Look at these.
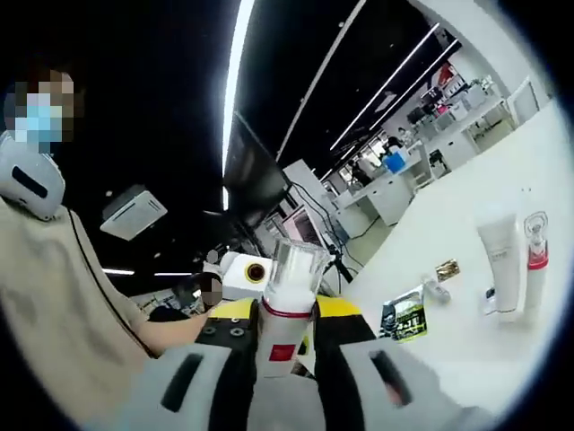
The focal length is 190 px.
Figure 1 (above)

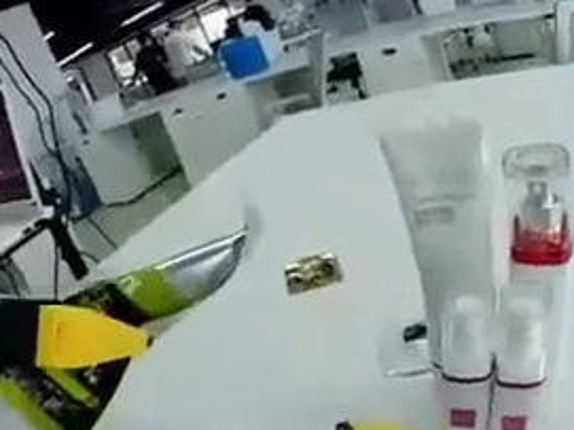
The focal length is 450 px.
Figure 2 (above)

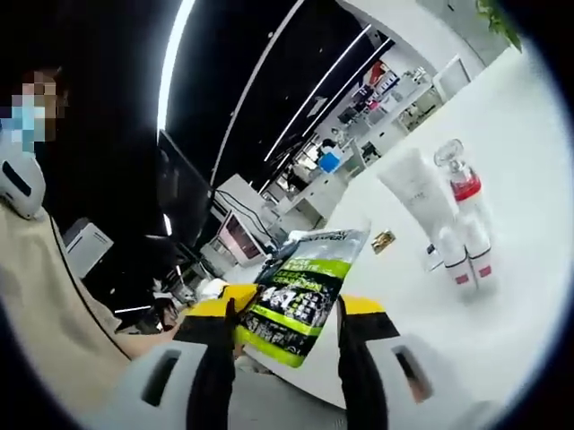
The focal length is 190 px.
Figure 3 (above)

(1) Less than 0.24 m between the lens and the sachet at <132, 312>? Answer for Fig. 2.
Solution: yep
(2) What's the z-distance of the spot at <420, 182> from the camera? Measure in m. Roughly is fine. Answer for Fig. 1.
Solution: 2.0
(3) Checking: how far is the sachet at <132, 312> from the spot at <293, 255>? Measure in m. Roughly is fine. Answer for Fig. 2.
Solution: 0.4
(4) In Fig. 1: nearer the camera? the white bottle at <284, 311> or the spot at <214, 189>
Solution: white bottle at <284, 311>
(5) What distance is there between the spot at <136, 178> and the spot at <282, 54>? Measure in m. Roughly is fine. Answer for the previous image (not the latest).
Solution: 1.7
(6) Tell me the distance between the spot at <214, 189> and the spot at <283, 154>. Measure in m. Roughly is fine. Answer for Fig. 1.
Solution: 2.0
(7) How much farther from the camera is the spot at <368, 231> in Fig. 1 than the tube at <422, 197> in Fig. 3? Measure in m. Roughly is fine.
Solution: 3.4
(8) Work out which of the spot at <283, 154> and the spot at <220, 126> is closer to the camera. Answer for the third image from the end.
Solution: spot at <220, 126>
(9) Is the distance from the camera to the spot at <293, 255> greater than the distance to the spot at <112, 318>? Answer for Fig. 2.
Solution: yep
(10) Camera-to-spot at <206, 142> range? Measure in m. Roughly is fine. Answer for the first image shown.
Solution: 2.5
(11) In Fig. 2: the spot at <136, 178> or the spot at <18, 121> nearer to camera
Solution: spot at <18, 121>
